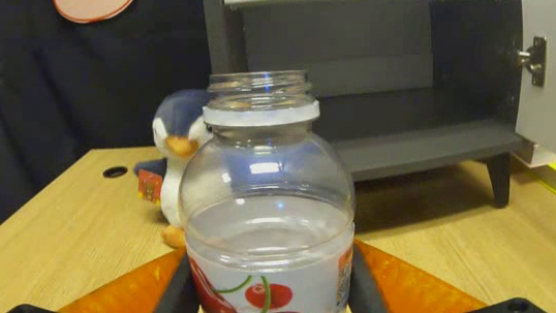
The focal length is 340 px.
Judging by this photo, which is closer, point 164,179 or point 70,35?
point 164,179

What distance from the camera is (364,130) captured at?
1.336ft

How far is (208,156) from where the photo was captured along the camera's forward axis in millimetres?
112

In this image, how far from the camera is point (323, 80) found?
0.549 meters

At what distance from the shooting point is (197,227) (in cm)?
10.9

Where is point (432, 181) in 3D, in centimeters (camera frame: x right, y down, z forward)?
(24.6, 5.3, 48.9)

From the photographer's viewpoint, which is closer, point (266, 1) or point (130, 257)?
point (266, 1)

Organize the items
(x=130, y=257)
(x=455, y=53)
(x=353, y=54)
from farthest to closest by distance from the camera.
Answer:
(x=353, y=54) > (x=455, y=53) > (x=130, y=257)

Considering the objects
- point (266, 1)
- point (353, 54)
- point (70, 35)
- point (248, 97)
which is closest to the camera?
point (248, 97)

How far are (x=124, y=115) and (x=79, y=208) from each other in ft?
1.175

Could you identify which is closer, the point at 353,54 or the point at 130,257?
the point at 130,257

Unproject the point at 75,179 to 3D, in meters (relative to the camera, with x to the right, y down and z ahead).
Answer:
(-0.443, 0.076, 0.636)

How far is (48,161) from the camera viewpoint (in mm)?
851

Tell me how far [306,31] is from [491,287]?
0.501 m

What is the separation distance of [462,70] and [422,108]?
0.104 m

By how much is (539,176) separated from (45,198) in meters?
0.905

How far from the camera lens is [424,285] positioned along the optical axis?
103 mm

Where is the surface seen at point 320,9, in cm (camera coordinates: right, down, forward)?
(7.4, -27.5, 49.6)

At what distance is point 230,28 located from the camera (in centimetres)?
30.3

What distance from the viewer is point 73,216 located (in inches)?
19.66

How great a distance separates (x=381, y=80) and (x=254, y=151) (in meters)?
0.508

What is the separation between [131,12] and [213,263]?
77.2 cm

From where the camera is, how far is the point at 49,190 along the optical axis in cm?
58.5
